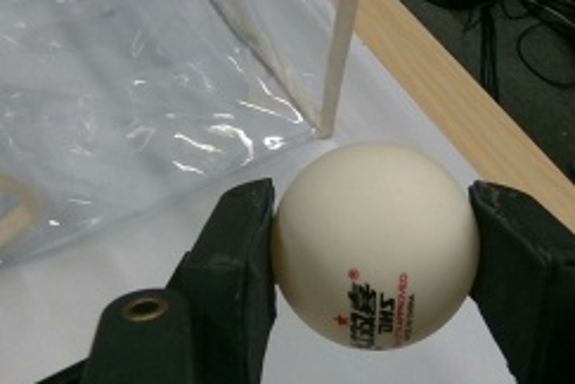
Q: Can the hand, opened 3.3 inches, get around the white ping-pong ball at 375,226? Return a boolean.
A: true
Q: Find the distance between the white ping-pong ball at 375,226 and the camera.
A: 3.2 inches
